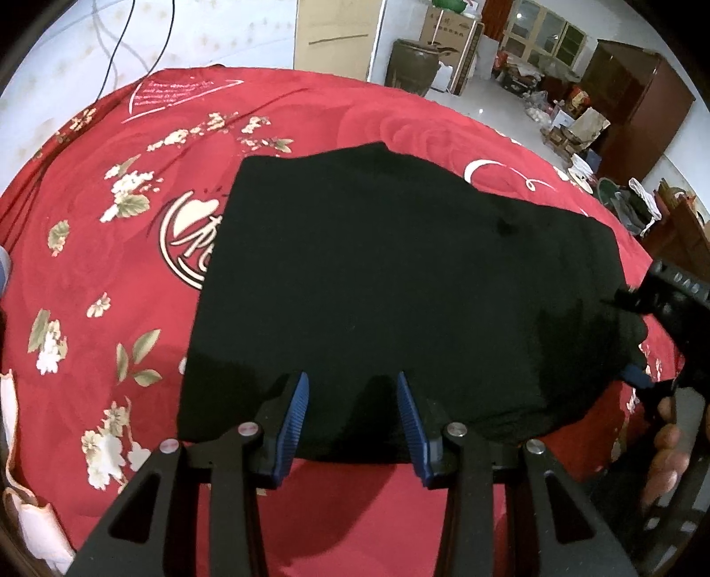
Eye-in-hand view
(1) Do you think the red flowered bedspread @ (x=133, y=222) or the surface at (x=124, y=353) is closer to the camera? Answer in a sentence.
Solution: Checking the red flowered bedspread @ (x=133, y=222) against the surface at (x=124, y=353), the one with less depth is the surface at (x=124, y=353).
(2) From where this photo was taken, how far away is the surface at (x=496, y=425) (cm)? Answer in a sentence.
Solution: The z-distance from the camera to the surface at (x=496, y=425) is 13.1 centimetres.
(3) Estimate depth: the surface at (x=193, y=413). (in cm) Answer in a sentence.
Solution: Along the camera's viewing axis, the surface at (x=193, y=413) is 11.3 centimetres out.
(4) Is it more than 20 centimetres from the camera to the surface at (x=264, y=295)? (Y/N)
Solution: N
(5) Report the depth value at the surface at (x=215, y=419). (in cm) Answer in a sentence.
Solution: Relative to the camera, the surface at (x=215, y=419) sits at a depth of 11.5 centimetres.
